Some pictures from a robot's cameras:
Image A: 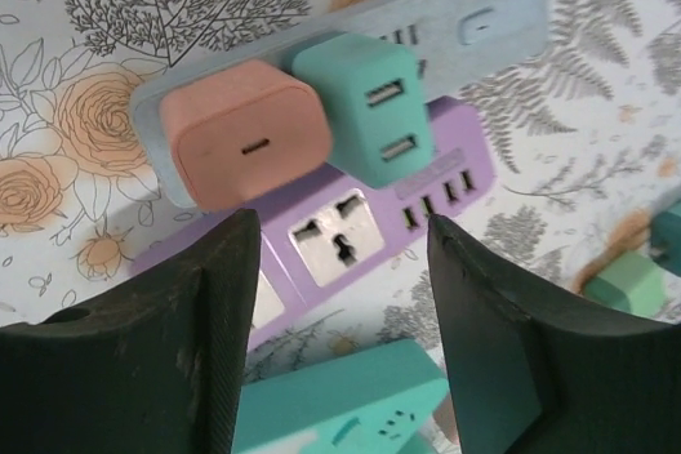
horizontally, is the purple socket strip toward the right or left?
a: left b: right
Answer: b: right
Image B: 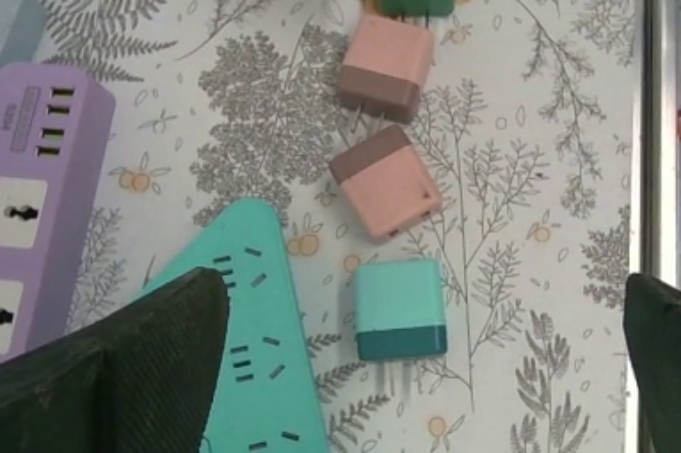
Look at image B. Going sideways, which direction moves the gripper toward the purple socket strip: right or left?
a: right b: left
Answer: b: left
